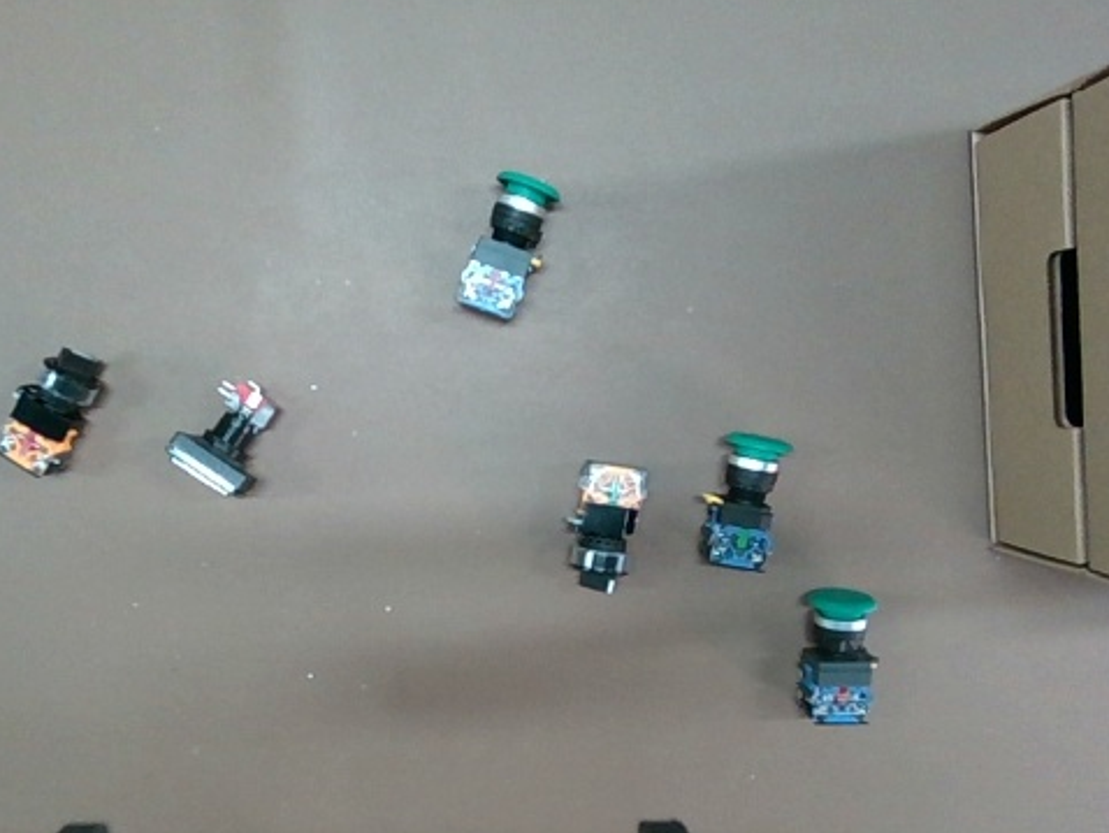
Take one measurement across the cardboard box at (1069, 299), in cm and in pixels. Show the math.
Real size ≈ 23.7 cm
Edge pixels: (1069, 87), (1069, 565)
Size in the image = 565 − 87 = 478 px
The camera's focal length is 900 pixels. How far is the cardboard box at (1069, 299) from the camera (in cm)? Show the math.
Distance = focal length × real size ÷ size in the image = 900 × 23.7 ÷ 478 = 44.6 cm
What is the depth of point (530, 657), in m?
0.569
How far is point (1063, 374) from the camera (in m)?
0.456
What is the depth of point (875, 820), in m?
0.571
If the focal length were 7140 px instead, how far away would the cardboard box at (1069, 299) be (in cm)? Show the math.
Distance = focal length × real size ÷ size in the image = 7140 × 23.7 ÷ 478 = 354.0 cm
